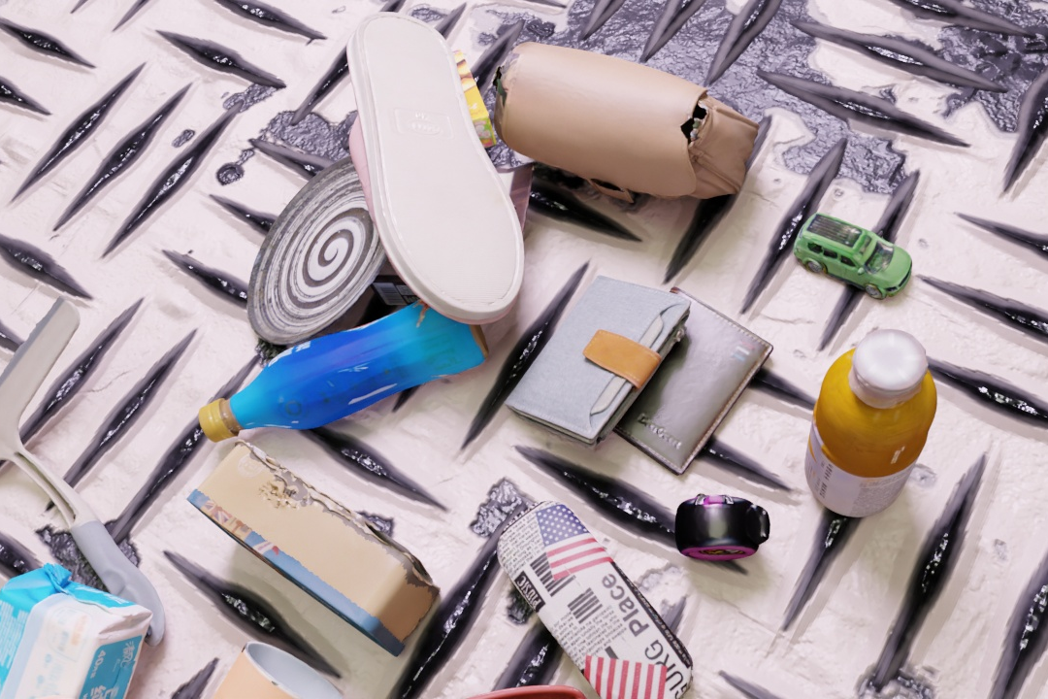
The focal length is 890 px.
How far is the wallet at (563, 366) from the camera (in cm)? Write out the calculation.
Opposite edges: (649, 287), (551, 430)
Physical size ≈ 12.7 cm
Size in pixels = √((649 - 551)² + (430 - 287)²) = 173 px
Depth = focal length × physical size / size in pixels = 890 × 12.7 / 173 = 65.3 cm
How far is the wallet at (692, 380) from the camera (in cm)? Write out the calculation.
Opposite edges: (727, 316), (639, 449)
Physical size ≈ 11.9 cm
Size in pixels = √((727 - 639)² + (449 - 316)²) = 159 px
Depth = focal length × physical size / size in pixels = 890 × 11.9 / 159 = 66.6 cm
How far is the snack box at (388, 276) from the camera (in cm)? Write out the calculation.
Opposite edges: (375, 293), (533, 174)
Physical size ≈ 16.2 cm
Size in pixels = √((533 - 375)² + (293 - 174)²) = 198 px
Depth = focal length × physical size / size in pixels = 890 × 16.2 / 198 = 72.8 cm
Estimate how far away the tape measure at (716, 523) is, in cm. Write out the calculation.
Opposite edges: (674, 527), (770, 527)
Physical size ≈ 6.4 cm
Size in pixels = 770 - 674 = 96 px
Depth = focal length × physical size / size in pixels = 890 × 6.4 / 96 = 59.3 cm
